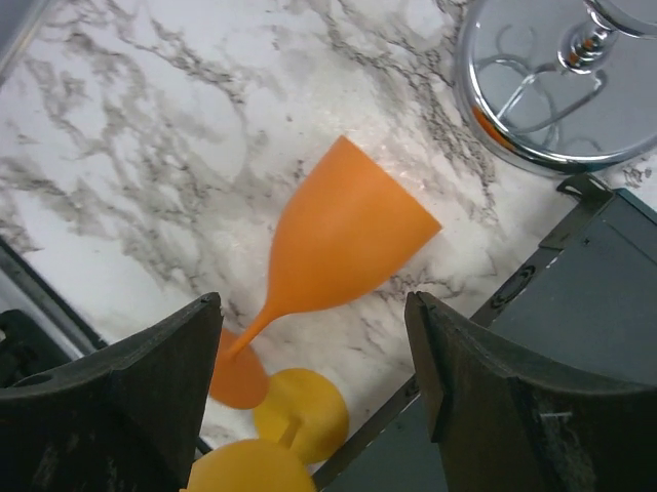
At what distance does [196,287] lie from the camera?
12.47 inches

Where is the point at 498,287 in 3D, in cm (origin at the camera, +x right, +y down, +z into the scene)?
(11.4, 2.6, 27.5)

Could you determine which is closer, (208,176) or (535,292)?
(535,292)

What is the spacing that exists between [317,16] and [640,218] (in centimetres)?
24.5

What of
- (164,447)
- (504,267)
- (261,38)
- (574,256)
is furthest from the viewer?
(261,38)

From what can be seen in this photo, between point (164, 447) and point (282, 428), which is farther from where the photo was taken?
point (282, 428)

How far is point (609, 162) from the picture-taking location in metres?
0.244

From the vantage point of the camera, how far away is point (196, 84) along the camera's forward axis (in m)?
0.307

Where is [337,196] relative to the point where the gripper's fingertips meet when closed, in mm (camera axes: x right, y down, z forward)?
(9, -48, 69)

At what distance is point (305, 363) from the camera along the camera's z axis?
304 millimetres

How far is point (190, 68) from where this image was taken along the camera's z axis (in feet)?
1.009

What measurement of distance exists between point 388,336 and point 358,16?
0.752ft

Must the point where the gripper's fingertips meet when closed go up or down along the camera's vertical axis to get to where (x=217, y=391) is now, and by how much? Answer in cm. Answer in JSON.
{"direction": "down", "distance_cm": 6.8}

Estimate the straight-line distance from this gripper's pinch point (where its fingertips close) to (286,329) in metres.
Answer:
0.164

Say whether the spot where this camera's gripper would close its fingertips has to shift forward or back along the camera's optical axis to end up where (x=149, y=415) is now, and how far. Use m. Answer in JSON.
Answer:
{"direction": "back", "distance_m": 0.058}

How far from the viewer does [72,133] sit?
33.0cm

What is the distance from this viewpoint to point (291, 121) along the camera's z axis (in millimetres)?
295

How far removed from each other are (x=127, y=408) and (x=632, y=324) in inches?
9.88

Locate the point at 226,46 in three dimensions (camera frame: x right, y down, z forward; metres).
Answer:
(-0.080, -0.153, 0.301)

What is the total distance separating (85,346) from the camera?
0.340 m

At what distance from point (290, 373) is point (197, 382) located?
0.629ft

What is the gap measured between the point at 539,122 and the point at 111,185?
321mm

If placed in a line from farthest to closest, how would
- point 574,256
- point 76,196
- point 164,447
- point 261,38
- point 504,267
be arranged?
point 76,196 > point 261,38 > point 504,267 > point 574,256 > point 164,447

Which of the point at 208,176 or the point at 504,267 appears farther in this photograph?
the point at 208,176

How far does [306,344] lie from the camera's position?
303mm

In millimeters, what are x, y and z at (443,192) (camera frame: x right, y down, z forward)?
(78, -39, 278)

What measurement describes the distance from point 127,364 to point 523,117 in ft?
0.855
